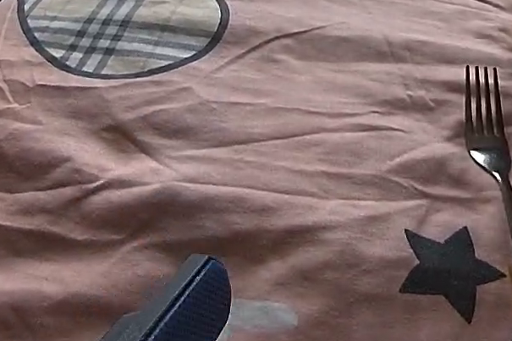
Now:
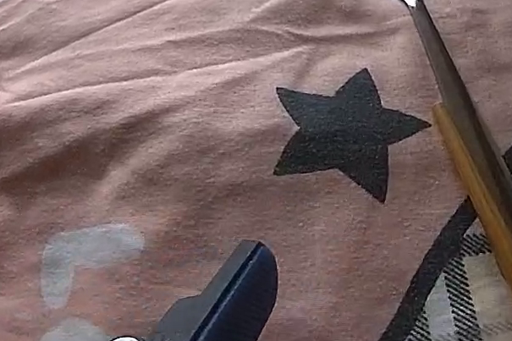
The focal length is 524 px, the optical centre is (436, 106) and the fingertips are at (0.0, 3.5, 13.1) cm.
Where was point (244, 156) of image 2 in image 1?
[379, 275]
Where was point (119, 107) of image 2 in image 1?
[282, 215]
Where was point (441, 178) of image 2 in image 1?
[509, 313]
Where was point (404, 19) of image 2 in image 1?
[495, 192]
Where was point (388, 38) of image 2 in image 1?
[482, 205]
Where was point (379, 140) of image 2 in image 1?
[471, 281]
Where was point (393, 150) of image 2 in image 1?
[480, 289]
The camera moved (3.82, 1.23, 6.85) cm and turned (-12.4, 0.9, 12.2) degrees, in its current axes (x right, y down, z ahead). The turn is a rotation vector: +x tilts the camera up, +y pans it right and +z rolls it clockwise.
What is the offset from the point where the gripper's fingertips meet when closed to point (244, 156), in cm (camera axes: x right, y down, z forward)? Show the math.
Match in image 1: (379, 275)
Lens distortion: small
With the camera's turn undone = (379, 275) rotated by (12.4, -0.9, -12.2) degrees = (397, 166)
Shift in x = 397 - 244 = 153 px
Pixels from centre = 397 - 436 = -39 px
Depth = (focal length · move right - pixels from centre · move ahead) / shift = (524 · 3.82 - (-39) · 6.85) / 153 = (2001.68 - (-267.15)) / 153 = 2268.83 / 153 = 14.8 cm
Right of the camera ≈ -5.7 cm
Down from the camera ≈ 1.5 cm
From the fingertips = (right, down, depth) - fingertips = (-5.7, 1.5, 14.8) - (0.0, 3.5, 13.1) = (-5.7, -2.0, 1.7) cm
If I closed now, would that point be between the fingertips? no
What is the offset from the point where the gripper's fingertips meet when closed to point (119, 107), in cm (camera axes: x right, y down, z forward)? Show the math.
Match in image 1: (282, 215)
Lens distortion: too large to triangulate
Depth ≈ 14.3 cm
Right of the camera ≈ -10.0 cm
Down from the camera ≈ 0.0 cm
From the fingertips = (right, down, depth) - fingertips = (-10.0, 0.0, 14.3) - (0.0, 3.5, 13.1) = (-10.0, -3.5, 1.2) cm
If I closed now, would that point be between the fingertips? no
